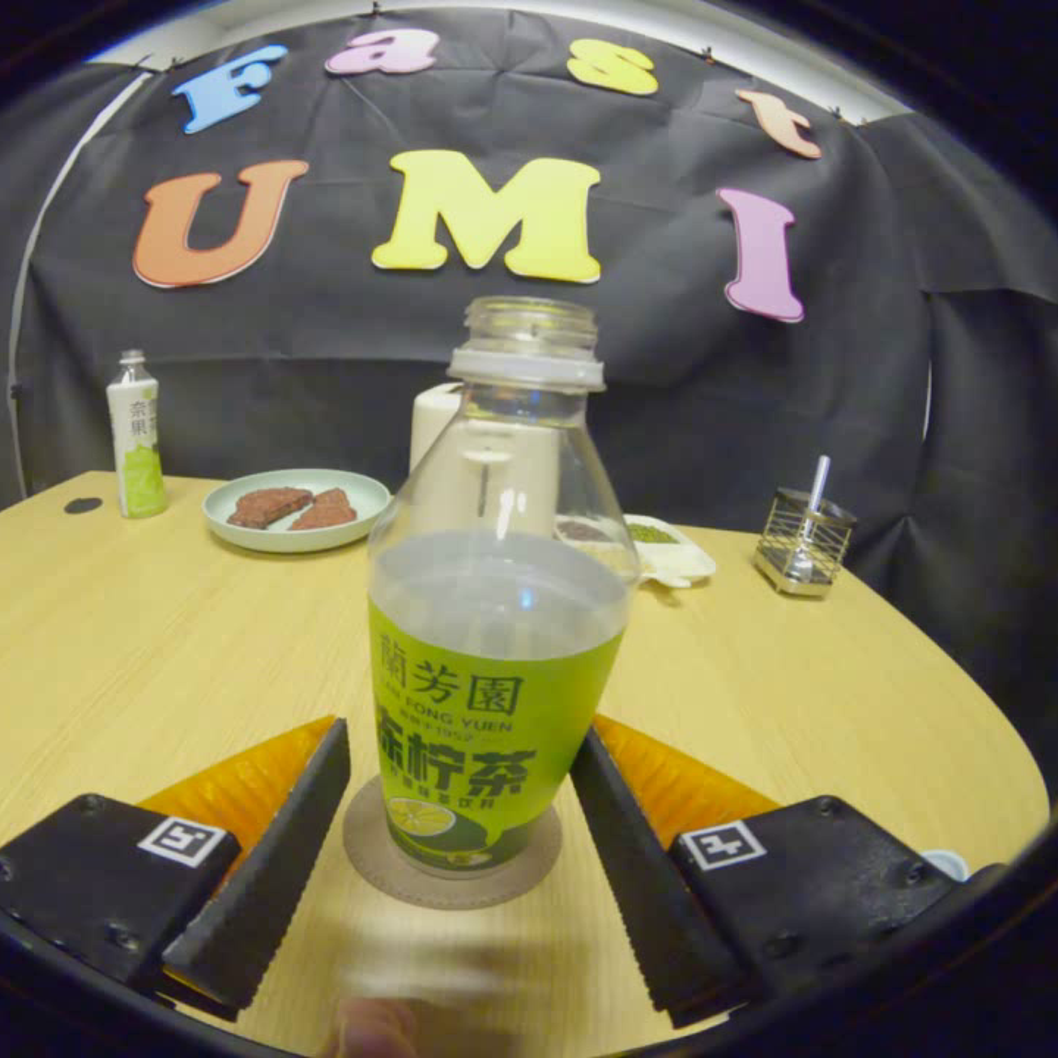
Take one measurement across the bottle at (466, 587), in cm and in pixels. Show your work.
Real span ≈ 5.8 cm
Edge pixels: (369, 587), (634, 587)
Apparent span = 634 - 369 = 265 px
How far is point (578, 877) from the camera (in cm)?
14.6
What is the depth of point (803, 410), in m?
0.67
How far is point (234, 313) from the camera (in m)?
0.59
